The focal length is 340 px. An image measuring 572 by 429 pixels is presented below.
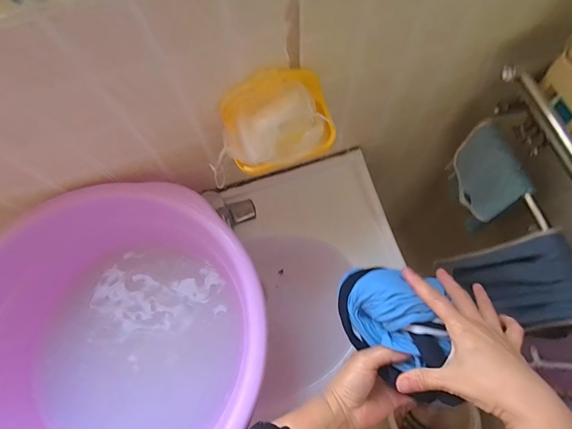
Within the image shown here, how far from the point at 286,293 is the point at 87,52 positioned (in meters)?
0.545

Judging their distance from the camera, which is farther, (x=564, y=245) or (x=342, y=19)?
(x=564, y=245)

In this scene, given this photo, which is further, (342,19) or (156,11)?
(342,19)

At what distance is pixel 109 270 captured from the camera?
55.1cm

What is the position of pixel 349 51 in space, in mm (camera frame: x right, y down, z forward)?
(79, -202, 418)

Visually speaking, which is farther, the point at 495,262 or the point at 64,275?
the point at 495,262

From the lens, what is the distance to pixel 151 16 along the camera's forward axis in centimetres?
31.8

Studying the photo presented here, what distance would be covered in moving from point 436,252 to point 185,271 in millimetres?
788

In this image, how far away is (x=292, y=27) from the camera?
361 millimetres

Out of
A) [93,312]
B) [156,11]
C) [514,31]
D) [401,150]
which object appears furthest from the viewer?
[401,150]

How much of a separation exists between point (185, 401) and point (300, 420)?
0.243 metres

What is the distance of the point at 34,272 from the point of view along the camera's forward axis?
502 millimetres

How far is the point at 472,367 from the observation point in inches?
12.81

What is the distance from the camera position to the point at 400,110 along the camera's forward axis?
1.872ft

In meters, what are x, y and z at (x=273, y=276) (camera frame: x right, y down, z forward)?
(-0.027, 0.132, 0.718)

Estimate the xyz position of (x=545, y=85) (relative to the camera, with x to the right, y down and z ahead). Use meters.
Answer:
(0.356, -0.177, 0.462)

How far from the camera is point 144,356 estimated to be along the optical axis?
21.47 inches

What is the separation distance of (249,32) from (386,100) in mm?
274

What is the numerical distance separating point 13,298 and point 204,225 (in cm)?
29.4

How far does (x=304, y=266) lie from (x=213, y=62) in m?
0.454

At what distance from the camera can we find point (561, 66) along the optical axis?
0.442 meters

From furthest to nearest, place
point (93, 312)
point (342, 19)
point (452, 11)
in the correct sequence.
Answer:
point (93, 312) > point (452, 11) > point (342, 19)

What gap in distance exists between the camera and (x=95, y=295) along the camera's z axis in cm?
54.5
